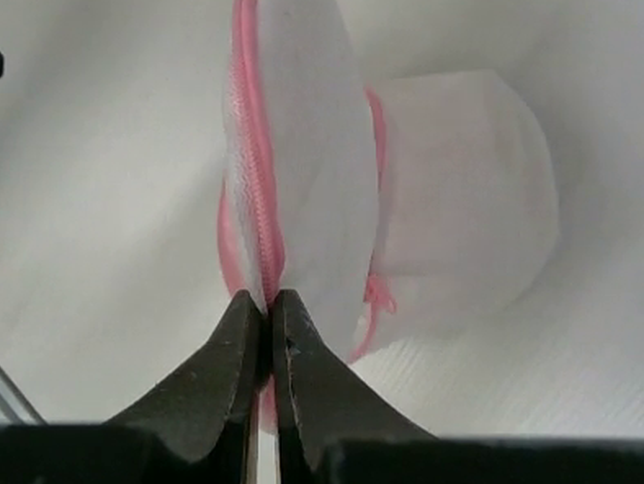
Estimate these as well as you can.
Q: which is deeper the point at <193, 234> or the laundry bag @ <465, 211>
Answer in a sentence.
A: Looking at the point at <193, 234> and the laundry bag @ <465, 211>, the one further back is the point at <193, 234>.
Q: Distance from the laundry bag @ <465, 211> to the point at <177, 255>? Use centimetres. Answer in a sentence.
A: The distance from the point at <177, 255> to the laundry bag @ <465, 211> is 22.2 centimetres.
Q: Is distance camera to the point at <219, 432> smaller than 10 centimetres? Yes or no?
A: Yes
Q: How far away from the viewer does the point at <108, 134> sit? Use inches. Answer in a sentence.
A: The estimated depth of the point at <108, 134> from the camera is 20.6 inches.
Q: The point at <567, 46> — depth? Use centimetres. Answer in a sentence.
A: Looking through the camera, the point at <567, 46> is about 40.9 centimetres away.
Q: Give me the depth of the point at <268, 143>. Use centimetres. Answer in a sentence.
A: From the viewpoint of this photo, the point at <268, 143> is 14.4 centimetres away.
